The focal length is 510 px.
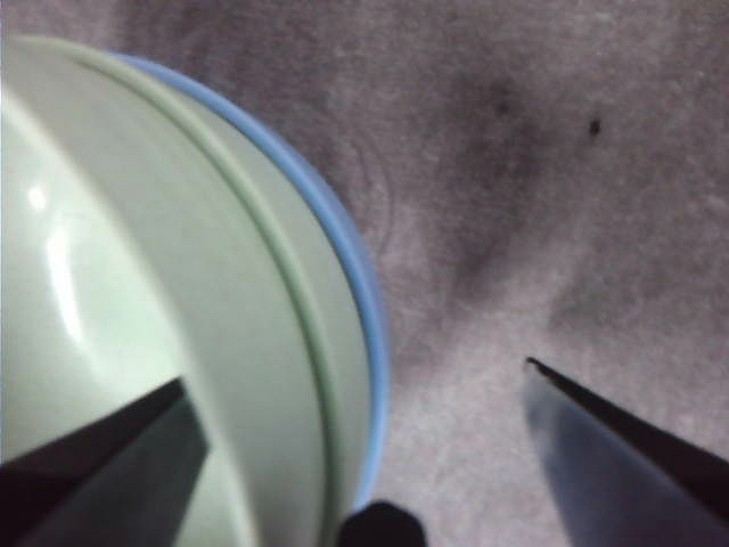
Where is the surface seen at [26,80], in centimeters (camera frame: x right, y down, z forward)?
(-5.3, -2.9, 7.8)

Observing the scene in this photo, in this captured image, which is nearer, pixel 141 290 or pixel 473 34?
pixel 141 290

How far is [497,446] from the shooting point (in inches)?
6.36

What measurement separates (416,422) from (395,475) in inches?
0.86

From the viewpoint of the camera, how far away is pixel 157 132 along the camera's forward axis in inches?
3.51

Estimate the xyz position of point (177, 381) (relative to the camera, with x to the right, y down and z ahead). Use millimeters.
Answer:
(-43, 24, 112)

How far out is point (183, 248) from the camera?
7.7cm

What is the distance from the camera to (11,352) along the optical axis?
0.160 metres

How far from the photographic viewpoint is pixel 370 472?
13.7cm

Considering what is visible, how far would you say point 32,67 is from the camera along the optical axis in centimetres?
8.2

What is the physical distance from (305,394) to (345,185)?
79mm

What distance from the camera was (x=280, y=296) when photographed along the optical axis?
0.302 ft

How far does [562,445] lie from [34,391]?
155mm

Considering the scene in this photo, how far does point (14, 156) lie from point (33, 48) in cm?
6.9

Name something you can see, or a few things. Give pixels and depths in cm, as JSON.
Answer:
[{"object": "top bowl", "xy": [115, 284], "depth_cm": 15.9}]

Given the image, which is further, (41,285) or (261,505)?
(41,285)

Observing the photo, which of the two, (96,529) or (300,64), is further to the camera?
(300,64)

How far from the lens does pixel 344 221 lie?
14.4 cm
